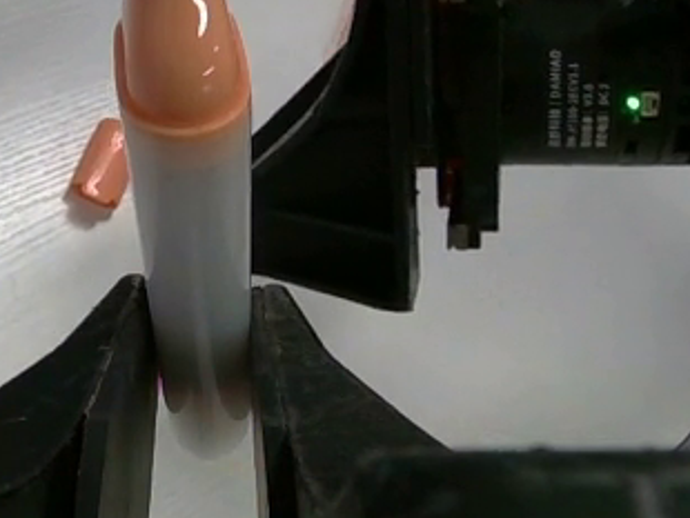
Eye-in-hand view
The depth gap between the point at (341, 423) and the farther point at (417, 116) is 14 cm.
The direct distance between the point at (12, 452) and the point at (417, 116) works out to 17 cm.
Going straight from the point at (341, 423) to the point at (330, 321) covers 34 cm.
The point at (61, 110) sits 39 cm from the camera.
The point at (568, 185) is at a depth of 54 cm.
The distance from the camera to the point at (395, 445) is 8 cm.
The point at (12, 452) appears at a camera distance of 7 cm.
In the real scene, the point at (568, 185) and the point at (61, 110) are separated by 31 cm, point to point.
